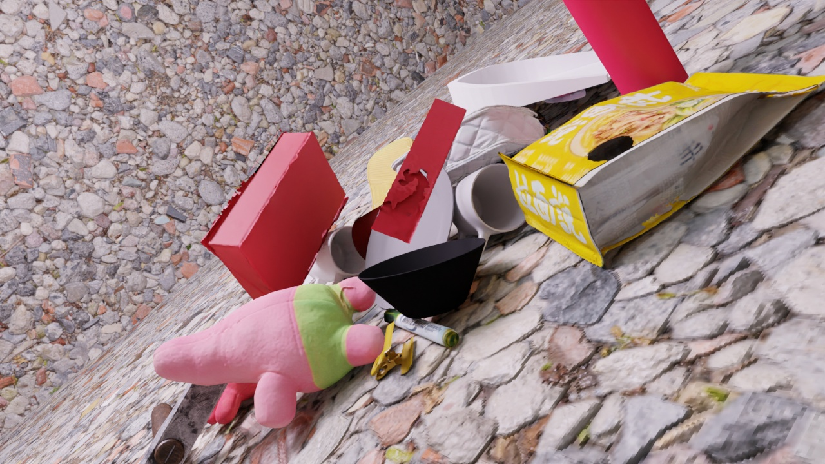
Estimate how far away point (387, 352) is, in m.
0.516
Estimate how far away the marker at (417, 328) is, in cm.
56.0
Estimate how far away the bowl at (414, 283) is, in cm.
55.6
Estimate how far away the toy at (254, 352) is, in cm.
60.7
